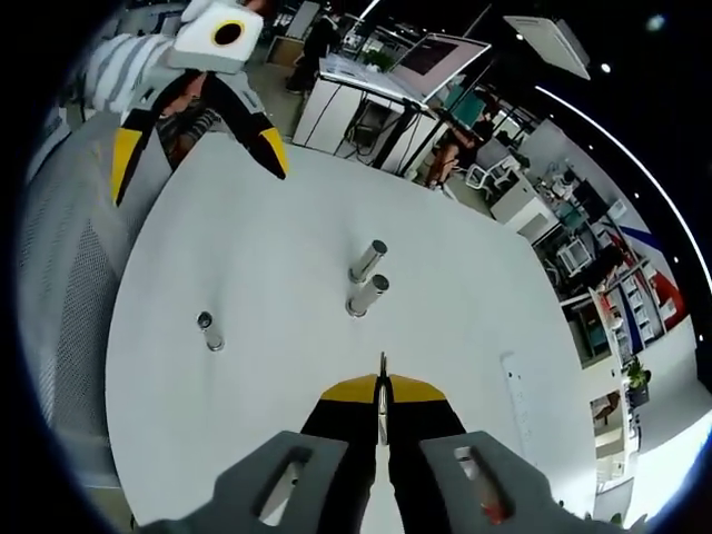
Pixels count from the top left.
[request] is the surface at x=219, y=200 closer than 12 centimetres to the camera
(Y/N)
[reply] N.
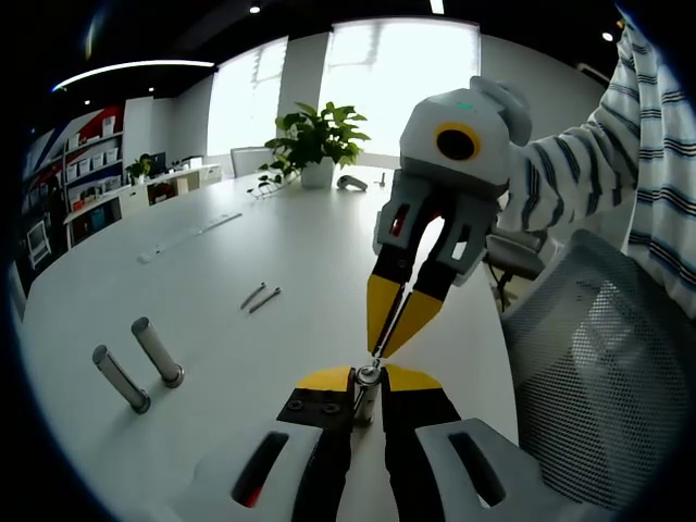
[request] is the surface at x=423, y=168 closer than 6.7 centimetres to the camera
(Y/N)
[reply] N.
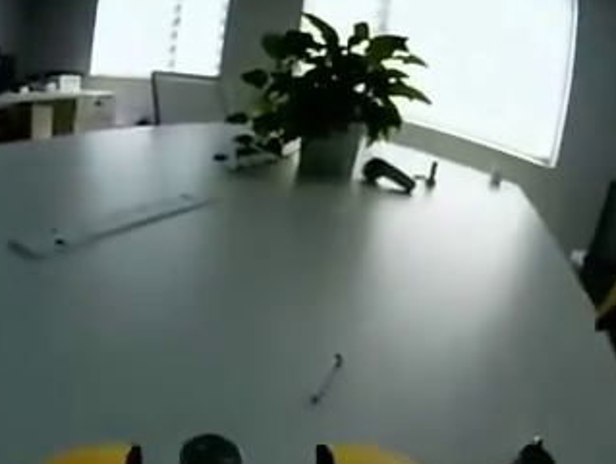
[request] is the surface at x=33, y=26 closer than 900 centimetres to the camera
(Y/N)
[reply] Y.
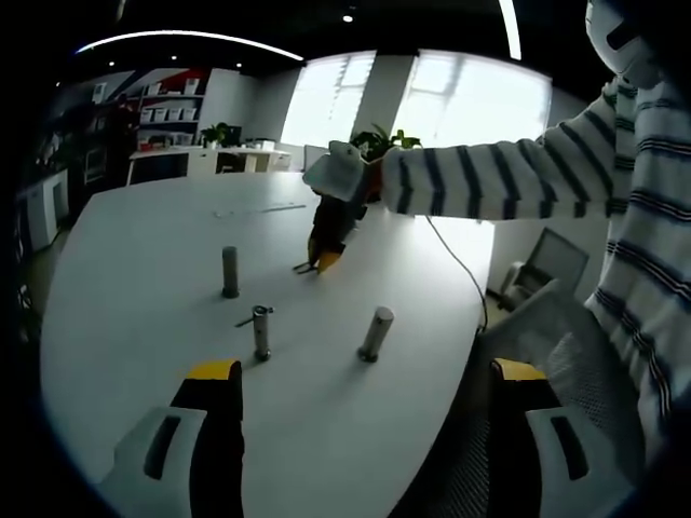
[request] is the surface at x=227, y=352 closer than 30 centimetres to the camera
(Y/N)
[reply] Y.
